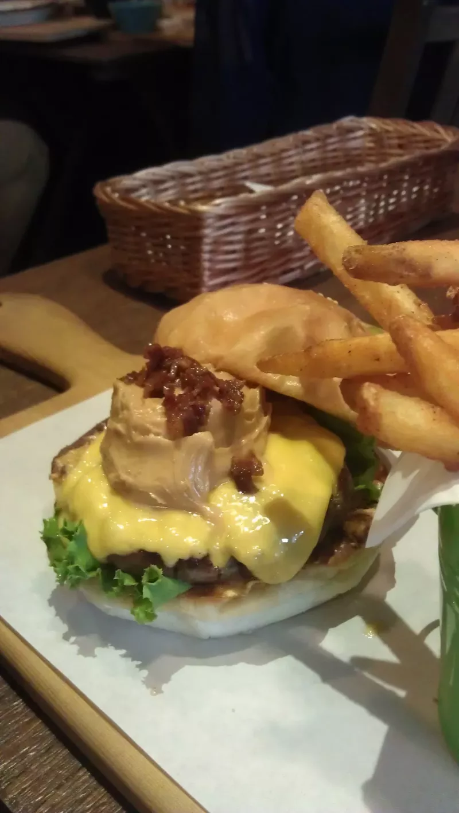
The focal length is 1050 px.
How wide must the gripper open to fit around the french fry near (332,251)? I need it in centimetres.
It's about 1.3 centimetres across.
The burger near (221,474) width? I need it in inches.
Around 4.1 inches, I'd say.
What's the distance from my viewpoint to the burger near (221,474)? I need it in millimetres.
The depth is 360 millimetres.
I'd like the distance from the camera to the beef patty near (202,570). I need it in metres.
That's 0.348 metres.
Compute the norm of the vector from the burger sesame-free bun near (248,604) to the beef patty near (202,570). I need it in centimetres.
It comes to 2.1 centimetres.
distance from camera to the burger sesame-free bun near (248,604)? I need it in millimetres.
I'd say 354 millimetres.
